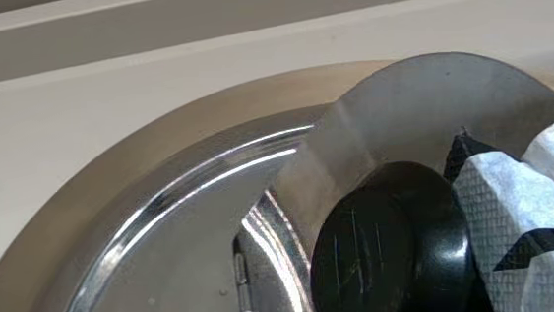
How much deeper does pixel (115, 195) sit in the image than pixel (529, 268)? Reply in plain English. It's 105 mm deeper.
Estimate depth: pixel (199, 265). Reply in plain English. 197 mm.
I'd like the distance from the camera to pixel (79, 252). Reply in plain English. Estimated at 193 mm.
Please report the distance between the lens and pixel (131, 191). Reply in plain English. 210 mm from the camera.
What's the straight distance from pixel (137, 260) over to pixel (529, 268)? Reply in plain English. Estimated: 125 mm.
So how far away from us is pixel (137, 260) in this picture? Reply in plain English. Roughly 197 mm.
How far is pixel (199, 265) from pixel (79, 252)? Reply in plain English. They're about 39 mm apart.
